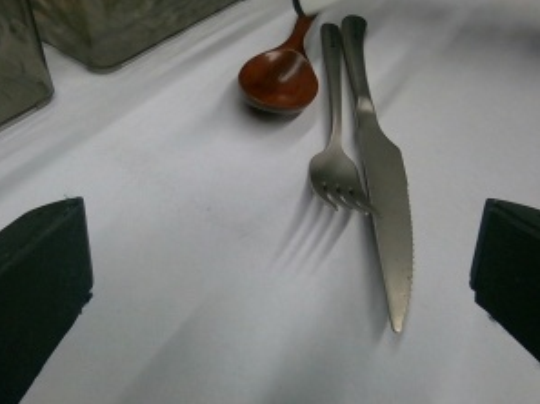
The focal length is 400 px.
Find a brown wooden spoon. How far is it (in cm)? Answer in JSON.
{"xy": [275, 79], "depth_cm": 19.9}
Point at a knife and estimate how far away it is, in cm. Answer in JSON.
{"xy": [380, 153], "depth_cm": 19.0}
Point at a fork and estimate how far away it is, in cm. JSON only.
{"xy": [335, 179], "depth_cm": 17.7}
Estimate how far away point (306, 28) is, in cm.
25.9
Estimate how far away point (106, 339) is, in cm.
12.4
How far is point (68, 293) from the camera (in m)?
0.077
